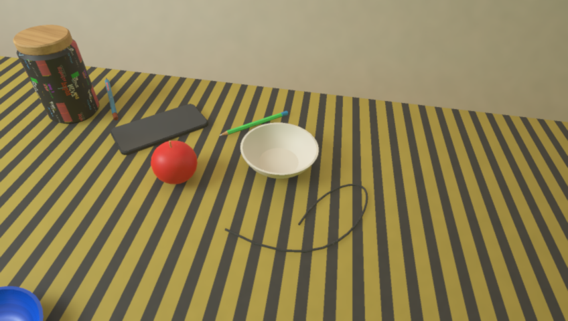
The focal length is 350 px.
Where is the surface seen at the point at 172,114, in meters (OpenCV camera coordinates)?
(-0.187, -0.077, 0.594)

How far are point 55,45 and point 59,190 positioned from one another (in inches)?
8.03

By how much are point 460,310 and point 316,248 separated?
0.549ft

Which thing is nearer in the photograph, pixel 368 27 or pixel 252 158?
pixel 252 158

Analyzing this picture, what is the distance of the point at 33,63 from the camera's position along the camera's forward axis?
495 mm

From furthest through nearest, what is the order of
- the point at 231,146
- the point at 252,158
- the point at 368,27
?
the point at 368,27 → the point at 231,146 → the point at 252,158

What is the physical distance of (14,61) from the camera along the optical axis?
2.322ft

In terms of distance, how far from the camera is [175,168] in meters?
0.458

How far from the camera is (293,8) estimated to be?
2.792 feet

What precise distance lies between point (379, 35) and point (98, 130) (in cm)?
66.2

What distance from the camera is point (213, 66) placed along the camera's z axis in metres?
0.991

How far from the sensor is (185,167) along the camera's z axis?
46.4cm

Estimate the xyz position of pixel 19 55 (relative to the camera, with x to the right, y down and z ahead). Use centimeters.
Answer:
(-37.3, -14.9, 49.8)

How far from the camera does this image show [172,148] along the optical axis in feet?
1.523

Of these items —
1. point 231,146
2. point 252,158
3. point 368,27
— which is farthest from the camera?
point 368,27

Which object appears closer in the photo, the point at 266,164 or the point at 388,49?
the point at 266,164

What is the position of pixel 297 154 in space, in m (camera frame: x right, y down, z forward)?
(0.020, -0.010, 0.541)

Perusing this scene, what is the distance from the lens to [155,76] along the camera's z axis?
0.693 m

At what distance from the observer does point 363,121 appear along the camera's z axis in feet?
2.030

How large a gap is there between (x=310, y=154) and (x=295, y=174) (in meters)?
0.055

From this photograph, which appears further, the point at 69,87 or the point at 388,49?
the point at 388,49

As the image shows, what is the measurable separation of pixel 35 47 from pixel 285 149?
37.3 centimetres

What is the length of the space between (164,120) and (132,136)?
0.057 meters
